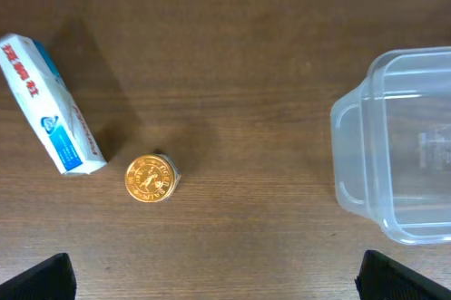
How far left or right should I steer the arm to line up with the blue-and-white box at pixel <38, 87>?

Left 0.148 m

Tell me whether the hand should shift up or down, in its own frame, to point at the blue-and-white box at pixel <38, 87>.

Up

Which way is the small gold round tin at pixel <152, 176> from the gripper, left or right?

Left

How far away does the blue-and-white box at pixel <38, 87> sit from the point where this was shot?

0.239 m

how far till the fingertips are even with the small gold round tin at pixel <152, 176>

0.137 m

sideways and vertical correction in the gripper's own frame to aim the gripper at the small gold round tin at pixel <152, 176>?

Left 0.053 m / down 0.040 m

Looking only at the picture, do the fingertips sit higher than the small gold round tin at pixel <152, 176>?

No

